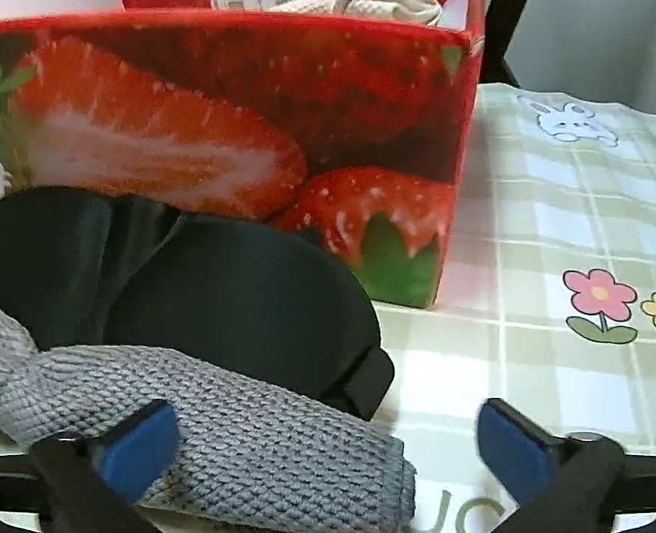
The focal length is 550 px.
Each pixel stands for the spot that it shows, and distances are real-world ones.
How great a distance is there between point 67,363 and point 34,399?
0.058 ft

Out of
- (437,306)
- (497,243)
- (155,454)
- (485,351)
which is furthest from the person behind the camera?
(497,243)

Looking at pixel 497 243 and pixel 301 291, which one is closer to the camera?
pixel 301 291

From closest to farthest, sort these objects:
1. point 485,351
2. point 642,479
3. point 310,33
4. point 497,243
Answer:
point 642,479
point 310,33
point 485,351
point 497,243

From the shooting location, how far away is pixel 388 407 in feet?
0.69

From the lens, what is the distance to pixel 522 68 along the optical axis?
119.7cm

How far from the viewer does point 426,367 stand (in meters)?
0.23

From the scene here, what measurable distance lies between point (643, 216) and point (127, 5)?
0.43 meters

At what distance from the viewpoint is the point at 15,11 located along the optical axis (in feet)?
1.00

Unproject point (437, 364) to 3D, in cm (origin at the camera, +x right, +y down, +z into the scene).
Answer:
(4.6, 4.1, 22.8)

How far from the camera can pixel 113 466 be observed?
9.3 cm

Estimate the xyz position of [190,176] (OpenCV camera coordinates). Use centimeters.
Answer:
(-6.0, -3.9, 23.4)

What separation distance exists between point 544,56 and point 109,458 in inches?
51.41

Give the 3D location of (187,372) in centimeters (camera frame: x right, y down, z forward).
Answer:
(-4.5, 3.4, 17.1)

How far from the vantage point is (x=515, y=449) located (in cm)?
11.0

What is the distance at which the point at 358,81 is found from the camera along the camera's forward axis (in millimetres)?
187

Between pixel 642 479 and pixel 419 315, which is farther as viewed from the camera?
pixel 419 315

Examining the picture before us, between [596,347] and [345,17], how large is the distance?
179 millimetres

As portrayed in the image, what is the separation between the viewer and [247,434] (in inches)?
6.03

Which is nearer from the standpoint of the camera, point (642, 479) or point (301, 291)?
point (642, 479)

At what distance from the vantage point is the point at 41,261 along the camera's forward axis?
0.746 feet

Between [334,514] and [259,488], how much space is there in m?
0.02

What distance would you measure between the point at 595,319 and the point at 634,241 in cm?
8.0
